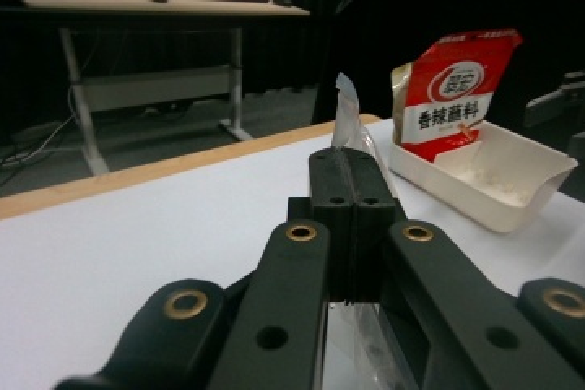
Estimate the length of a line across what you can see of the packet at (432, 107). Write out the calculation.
Real span ≈ 17.2 cm
Edge pixels: (413, 151), (467, 33)
Apparent span = √((467 − 413)² + (151 − 33)²) = 130 px
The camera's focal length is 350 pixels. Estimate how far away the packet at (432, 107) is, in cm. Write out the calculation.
Depth = focal length × real span ÷ apparent span = 350 × 17.2 ÷ 130 = 46.3 cm
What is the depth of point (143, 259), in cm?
35.9
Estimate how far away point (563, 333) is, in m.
0.050
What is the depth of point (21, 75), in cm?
163.7
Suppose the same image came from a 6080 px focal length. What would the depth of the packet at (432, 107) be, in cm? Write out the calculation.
Depth = focal length × real span ÷ apparent span = 6080 × 17.2 ÷ 130 = 804.4 cm
